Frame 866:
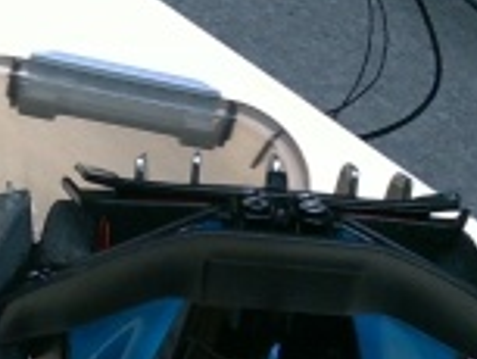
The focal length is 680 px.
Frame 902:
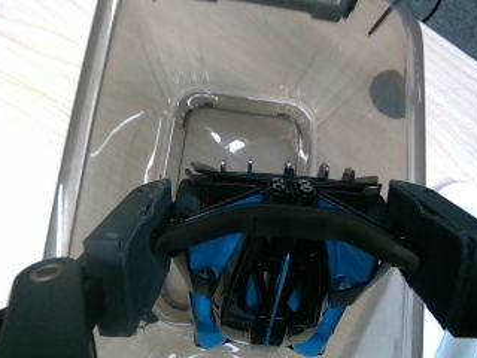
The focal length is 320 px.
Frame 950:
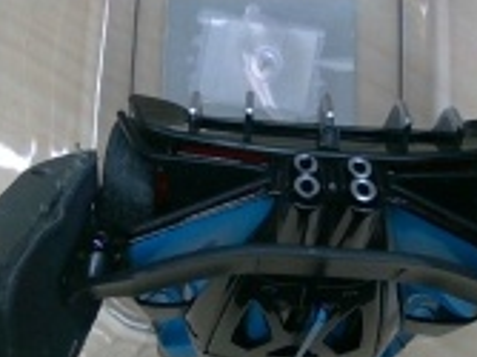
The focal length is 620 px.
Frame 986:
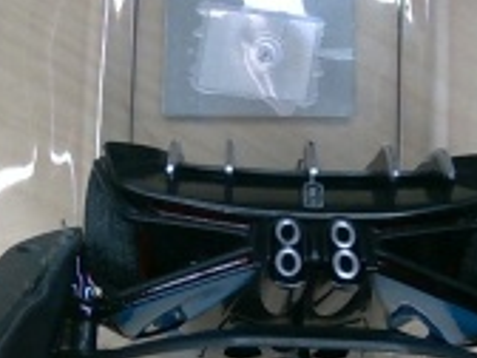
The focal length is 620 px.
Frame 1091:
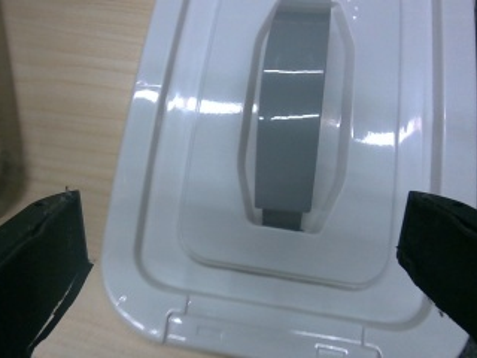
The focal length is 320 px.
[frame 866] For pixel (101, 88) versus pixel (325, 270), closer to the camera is pixel (325, 270).
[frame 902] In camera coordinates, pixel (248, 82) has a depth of 28.7 centimetres.
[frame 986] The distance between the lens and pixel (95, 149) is 23.3 centimetres.
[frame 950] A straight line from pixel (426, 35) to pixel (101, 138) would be 12.7 centimetres long.
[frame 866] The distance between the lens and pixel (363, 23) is 140.6 centimetres.
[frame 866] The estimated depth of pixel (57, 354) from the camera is 8.5 centimetres.
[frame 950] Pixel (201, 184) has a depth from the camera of 9.8 centimetres.
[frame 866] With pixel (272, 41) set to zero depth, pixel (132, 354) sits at -123.1 centimetres.
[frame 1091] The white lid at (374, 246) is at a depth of 15.4 centimetres.
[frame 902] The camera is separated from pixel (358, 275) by 8.6 centimetres.
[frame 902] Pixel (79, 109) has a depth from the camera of 14.0 centimetres.
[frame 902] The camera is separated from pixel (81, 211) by 13.6 centimetres.
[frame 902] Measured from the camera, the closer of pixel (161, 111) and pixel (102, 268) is pixel (102, 268).
